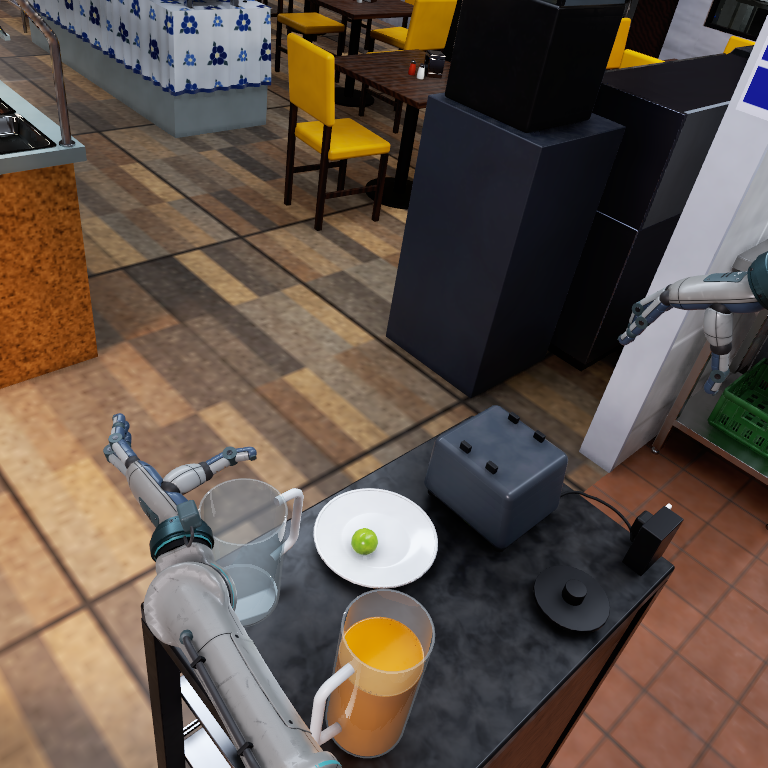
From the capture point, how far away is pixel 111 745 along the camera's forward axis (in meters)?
1.769

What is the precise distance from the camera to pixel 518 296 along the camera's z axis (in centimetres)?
284.6

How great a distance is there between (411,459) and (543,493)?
0.277m

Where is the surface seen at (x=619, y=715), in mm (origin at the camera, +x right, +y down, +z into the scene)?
(666, 937, 2025)

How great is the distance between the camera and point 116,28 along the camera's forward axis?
15.904ft

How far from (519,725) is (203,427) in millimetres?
1910

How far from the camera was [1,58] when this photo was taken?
5546 millimetres

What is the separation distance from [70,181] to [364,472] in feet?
4.713

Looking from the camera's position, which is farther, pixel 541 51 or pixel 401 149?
pixel 401 149

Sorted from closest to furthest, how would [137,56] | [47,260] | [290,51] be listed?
1. [47,260]
2. [290,51]
3. [137,56]

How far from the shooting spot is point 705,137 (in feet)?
9.231

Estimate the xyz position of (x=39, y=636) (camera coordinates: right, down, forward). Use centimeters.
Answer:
(-94.3, 69.1, 196.1)

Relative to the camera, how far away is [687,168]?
285.7 cm

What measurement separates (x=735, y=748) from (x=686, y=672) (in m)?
0.231

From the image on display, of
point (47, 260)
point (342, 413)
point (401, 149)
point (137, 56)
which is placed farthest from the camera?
point (137, 56)

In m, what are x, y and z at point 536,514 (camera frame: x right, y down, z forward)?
(0.272, 0.233, 1.277)

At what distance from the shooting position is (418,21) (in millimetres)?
5007

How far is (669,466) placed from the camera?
114.18 inches

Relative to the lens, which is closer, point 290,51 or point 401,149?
point 290,51

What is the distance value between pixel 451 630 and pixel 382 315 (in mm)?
2457

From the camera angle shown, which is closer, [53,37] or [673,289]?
[673,289]

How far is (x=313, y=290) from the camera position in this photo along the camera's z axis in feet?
11.675

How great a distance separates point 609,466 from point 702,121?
1.359 metres
